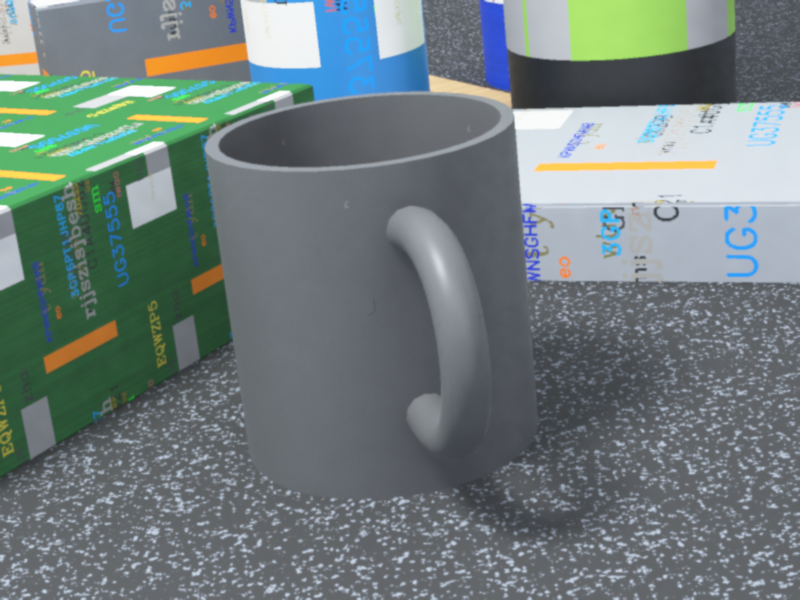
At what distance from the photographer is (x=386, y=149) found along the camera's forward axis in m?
0.390

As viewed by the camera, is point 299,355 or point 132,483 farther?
point 132,483

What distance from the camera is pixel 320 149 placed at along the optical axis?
1.273ft

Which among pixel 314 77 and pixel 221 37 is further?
pixel 221 37

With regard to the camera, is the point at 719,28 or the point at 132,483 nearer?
the point at 132,483

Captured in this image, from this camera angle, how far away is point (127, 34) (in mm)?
616

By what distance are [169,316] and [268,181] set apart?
0.346 ft

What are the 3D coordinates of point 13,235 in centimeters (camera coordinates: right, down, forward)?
(-9.2, -1.5, 37.3)

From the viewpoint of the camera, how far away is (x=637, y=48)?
1.860 ft

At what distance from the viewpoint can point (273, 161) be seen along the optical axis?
0.381m

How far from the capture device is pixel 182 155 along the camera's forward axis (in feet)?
1.385

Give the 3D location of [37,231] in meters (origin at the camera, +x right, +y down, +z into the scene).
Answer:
(-0.088, -0.017, 0.379)

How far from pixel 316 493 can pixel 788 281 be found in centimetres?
16.9

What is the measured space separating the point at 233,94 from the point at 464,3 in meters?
0.516

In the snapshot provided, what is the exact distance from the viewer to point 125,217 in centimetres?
40.5

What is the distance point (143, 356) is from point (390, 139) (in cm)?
9.0

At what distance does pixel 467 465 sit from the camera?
0.350 metres
